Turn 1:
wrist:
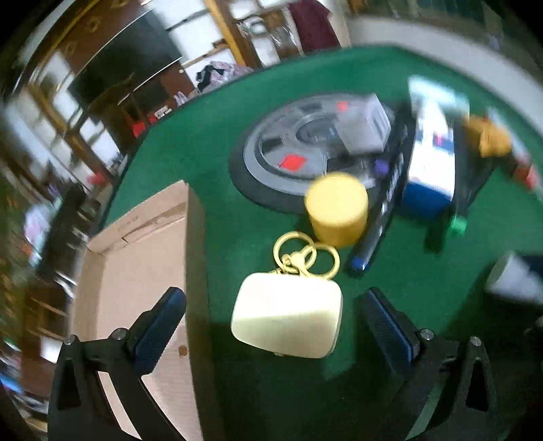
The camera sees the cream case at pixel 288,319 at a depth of 3.9 inches.
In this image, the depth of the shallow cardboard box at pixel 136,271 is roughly 7.1 inches.
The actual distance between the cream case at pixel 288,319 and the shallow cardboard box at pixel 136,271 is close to 6.7 inches.
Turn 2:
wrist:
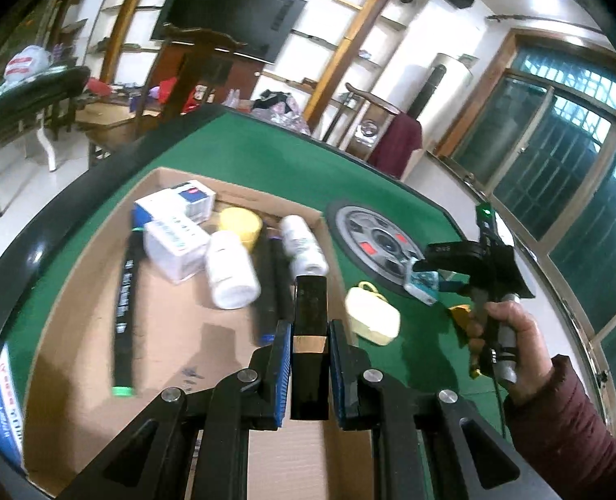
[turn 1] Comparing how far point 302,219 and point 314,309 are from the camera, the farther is point 302,219.
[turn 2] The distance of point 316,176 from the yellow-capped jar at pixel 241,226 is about 11.8 inches.
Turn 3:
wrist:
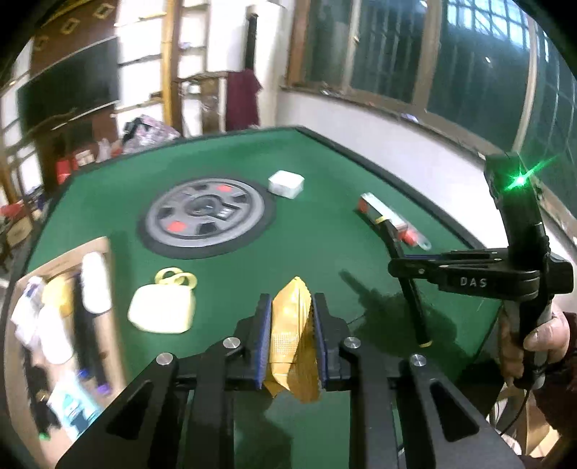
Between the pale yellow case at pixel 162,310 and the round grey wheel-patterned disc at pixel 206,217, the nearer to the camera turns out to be the pale yellow case.
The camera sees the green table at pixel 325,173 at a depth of 18.3 inches.
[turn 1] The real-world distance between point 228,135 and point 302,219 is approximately 7.1 inches.
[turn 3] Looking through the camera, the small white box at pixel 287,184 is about 14.2 inches away.
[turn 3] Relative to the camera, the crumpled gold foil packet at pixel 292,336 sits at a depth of 4.0 inches.
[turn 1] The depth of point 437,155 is 4.0 inches.
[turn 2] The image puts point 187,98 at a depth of 29.5 inches.
